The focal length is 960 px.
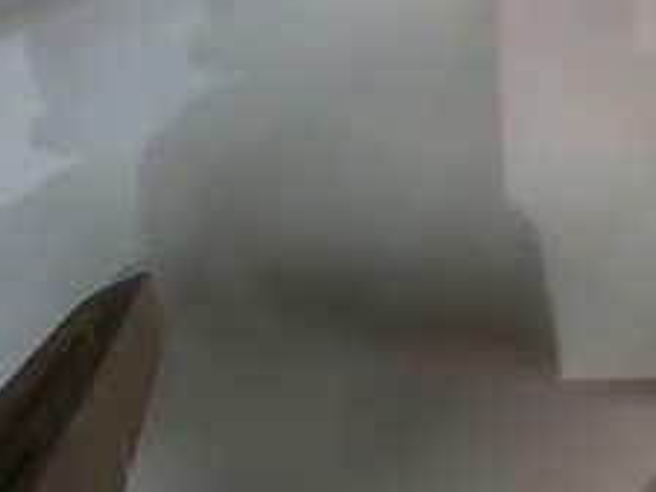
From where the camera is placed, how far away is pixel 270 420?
13.6cm

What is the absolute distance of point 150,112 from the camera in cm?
14.8

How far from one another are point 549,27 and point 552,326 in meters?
0.046

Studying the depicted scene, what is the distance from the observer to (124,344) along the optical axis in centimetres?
11.7

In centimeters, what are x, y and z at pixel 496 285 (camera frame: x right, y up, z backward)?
(2.5, -0.6, -13.8)

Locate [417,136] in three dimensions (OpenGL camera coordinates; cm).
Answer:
(1.4, 1.6, -14.4)

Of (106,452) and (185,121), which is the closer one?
(106,452)

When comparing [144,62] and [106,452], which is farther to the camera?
[144,62]

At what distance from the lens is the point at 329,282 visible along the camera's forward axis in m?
0.140

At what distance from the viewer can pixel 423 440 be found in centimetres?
13.4

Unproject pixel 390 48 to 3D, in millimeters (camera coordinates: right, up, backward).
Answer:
(10, 29, -147)

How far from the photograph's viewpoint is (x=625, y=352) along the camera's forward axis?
0.439 ft

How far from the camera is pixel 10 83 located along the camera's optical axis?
151 millimetres

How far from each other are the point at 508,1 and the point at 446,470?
0.071 meters

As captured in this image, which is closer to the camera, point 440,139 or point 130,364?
point 130,364

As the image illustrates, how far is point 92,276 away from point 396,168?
4.6 centimetres

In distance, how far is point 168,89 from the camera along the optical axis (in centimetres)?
14.9

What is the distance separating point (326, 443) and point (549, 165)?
0.052 metres

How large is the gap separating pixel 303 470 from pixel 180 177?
46 mm

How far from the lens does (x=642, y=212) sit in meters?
0.138
